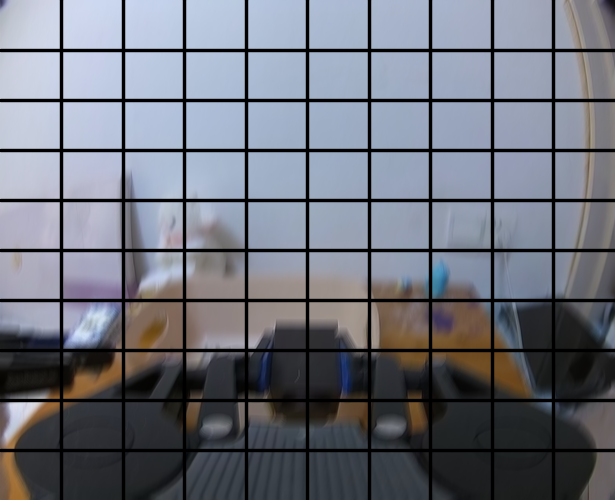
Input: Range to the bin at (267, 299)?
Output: 44.2 centimetres
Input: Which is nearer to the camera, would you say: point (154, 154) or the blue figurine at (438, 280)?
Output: the blue figurine at (438, 280)
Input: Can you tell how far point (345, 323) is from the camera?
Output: 43.1 centimetres
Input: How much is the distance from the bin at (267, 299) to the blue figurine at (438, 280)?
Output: 36.0 centimetres
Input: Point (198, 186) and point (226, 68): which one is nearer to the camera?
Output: point (226, 68)
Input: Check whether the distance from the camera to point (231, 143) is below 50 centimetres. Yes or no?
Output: no
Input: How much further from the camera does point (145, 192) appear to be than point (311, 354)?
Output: 58.6 centimetres
